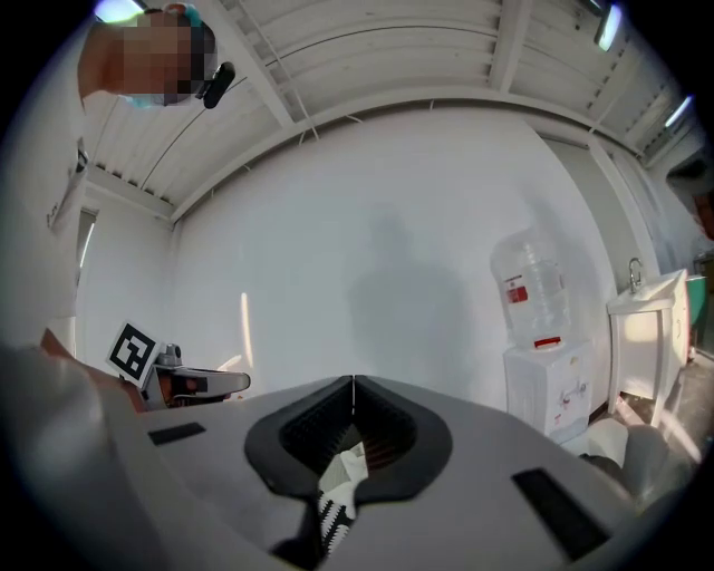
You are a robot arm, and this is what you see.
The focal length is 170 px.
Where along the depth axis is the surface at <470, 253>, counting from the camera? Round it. 74 cm.
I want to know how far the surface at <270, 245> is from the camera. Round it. 103 cm.
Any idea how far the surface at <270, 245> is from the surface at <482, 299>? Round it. 126 cm.
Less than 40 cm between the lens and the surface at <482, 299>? No.
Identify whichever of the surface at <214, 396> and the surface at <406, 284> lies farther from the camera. The surface at <406, 284>.
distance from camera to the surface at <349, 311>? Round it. 84 cm.
